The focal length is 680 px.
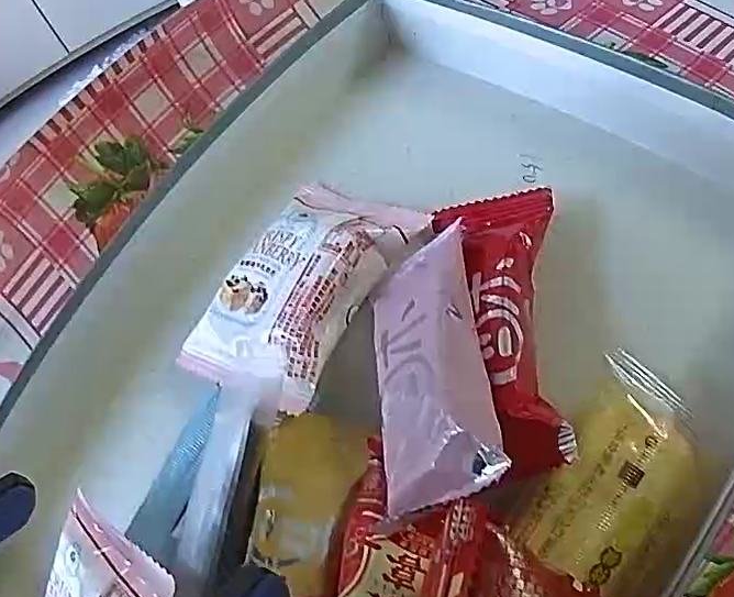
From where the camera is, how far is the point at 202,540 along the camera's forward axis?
0.572 feet

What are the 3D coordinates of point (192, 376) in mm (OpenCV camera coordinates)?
(-62, 25, 232)

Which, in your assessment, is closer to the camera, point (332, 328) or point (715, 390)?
point (715, 390)

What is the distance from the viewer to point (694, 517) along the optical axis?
0.152 meters

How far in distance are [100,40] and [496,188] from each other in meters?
1.362

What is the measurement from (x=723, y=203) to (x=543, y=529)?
0.415 feet

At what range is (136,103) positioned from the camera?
10.24 inches

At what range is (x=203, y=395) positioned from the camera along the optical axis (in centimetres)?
22.7

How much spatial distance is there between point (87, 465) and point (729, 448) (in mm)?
216

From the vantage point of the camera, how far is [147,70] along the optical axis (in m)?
0.255

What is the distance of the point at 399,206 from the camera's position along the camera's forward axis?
237 millimetres

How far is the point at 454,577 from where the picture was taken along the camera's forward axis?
15.0 centimetres

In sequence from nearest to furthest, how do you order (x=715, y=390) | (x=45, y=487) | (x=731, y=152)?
(x=715, y=390)
(x=731, y=152)
(x=45, y=487)

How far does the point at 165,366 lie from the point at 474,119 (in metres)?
0.143

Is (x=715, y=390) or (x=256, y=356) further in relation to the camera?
(x=256, y=356)

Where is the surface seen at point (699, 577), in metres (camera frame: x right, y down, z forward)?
(0.087, 0.076, 0.155)

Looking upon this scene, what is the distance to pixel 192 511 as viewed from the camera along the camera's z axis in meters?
0.179

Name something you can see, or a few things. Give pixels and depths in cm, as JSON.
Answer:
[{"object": "yellow packet", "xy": [618, 494], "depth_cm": 15.2}, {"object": "shallow white tray", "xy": [618, 77], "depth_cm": 20.8}, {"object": "lilac packet", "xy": [430, 384], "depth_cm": 16.1}]
